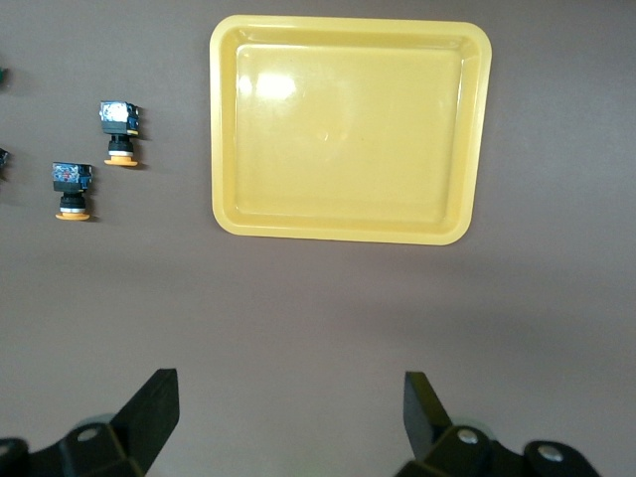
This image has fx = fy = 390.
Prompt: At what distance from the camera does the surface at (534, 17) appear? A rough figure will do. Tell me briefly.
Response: 46 centimeters from the camera.

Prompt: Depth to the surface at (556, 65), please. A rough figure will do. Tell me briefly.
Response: Depth: 47 centimeters.

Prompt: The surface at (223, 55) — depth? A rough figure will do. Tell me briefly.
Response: Close to 46 centimeters.

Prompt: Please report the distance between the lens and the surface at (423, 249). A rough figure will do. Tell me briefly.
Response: It's about 53 centimeters away.

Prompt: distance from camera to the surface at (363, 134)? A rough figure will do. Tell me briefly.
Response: 50 centimeters or so.

